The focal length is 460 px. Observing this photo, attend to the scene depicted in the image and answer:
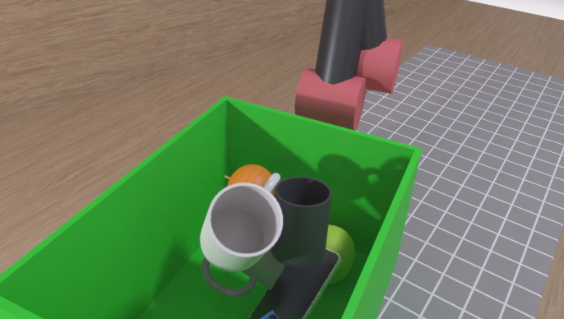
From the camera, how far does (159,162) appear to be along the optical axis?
22.94 inches

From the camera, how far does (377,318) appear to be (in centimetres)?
64.5

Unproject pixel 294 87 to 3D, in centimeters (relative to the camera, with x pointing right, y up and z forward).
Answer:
(8.1, 45.0, 287.4)

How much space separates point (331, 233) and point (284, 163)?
0.131 m

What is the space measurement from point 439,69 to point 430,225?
2.159ft

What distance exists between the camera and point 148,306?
65.4 centimetres

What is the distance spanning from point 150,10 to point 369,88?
2256 mm

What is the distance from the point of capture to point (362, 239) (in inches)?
28.32

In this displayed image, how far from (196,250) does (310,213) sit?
30.2 centimetres

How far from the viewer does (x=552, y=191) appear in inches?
34.20

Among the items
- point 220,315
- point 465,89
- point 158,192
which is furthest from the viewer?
point 465,89

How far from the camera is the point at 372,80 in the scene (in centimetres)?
77.3

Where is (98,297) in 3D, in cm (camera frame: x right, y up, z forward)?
(-21.3, -16.0, 54.8)

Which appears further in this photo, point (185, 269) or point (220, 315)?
point (185, 269)

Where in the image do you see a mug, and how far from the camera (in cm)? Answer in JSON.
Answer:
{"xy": [242, 225], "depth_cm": 53.6}

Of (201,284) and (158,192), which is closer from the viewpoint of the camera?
(158,192)

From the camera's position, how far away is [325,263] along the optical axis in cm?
61.1

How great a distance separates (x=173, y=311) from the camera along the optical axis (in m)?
0.649

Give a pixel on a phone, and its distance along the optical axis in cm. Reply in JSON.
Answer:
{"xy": [294, 296], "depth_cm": 60.2}
